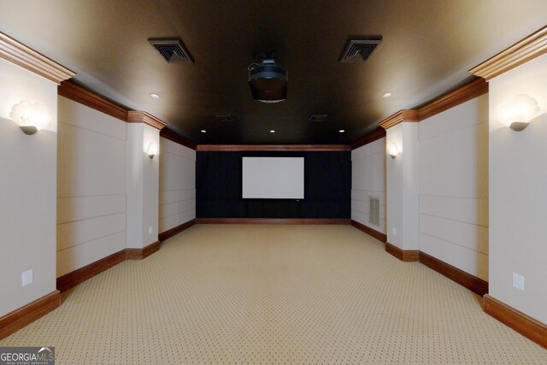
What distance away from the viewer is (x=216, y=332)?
209cm

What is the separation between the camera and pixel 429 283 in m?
3.15

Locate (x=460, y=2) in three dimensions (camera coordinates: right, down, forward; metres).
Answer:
(1.23, -1.19, 1.61)

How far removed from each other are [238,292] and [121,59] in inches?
108

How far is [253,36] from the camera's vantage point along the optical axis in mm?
1986

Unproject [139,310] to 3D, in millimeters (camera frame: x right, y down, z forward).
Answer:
(-1337, 1281, 2441)

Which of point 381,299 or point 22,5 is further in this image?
point 381,299

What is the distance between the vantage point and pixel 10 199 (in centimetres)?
210

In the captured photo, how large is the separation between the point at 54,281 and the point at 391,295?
3613 millimetres

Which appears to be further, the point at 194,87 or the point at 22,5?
the point at 194,87

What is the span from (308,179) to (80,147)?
572 cm

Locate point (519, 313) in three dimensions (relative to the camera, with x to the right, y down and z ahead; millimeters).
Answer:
(2114, 1125, 2102)

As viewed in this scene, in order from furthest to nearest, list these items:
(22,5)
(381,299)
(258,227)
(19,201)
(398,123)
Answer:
1. (258,227)
2. (398,123)
3. (381,299)
4. (19,201)
5. (22,5)

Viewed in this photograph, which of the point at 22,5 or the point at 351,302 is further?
the point at 351,302

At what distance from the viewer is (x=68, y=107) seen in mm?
3041

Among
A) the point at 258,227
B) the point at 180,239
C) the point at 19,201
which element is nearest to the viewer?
the point at 19,201

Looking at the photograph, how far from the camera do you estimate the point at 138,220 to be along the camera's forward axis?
418 cm

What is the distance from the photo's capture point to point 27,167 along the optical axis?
222cm

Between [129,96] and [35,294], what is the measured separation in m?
2.50

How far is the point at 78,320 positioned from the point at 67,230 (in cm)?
125

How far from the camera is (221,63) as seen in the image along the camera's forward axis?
2.43 m

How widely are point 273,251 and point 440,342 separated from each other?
2.94 meters

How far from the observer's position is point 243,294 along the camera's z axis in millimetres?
2807
